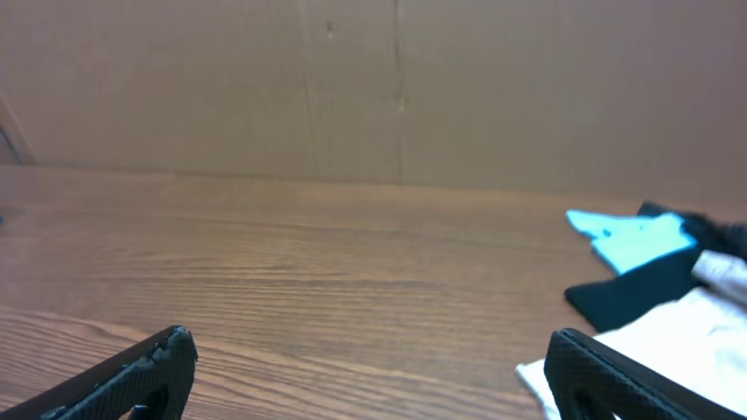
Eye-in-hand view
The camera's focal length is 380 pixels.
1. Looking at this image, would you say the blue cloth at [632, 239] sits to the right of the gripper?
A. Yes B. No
A
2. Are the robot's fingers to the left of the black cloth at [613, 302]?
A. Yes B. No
A
